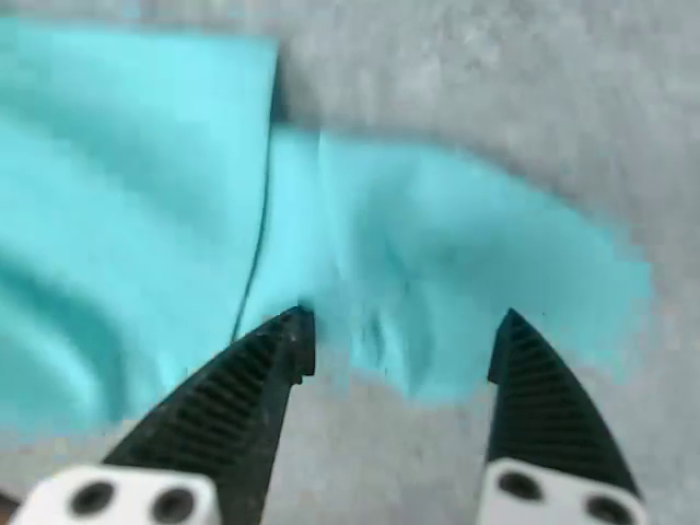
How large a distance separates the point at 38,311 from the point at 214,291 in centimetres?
5.7

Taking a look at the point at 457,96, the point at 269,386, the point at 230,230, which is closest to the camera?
the point at 269,386

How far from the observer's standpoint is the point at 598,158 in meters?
0.13

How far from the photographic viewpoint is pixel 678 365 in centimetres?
16.7

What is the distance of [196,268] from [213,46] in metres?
0.07

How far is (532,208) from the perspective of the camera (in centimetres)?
13.8

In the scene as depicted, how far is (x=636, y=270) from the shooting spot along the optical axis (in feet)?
0.48

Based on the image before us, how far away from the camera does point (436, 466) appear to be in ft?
0.69

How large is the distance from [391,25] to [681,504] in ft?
0.74

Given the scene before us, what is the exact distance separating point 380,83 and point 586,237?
0.07 metres

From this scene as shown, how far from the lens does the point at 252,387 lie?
0.10 m

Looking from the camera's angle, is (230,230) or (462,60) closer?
(462,60)

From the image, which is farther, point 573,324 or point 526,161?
point 573,324

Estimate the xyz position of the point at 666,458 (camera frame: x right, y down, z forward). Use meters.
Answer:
(0.126, 0.079, 0.193)

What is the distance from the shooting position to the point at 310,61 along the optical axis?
12.6cm

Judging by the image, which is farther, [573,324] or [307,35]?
[573,324]

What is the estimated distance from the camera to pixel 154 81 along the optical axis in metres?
0.13

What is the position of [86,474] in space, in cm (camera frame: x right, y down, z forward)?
(-3.9, 3.3, 7.5)

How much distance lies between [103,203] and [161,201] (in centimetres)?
1.7

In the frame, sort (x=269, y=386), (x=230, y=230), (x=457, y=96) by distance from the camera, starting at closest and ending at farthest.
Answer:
(x=269, y=386) → (x=457, y=96) → (x=230, y=230)

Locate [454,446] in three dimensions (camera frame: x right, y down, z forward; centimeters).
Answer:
(4.5, 7.8, 20.3)

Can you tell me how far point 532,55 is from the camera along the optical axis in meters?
0.12

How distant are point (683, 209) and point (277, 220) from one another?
0.371ft
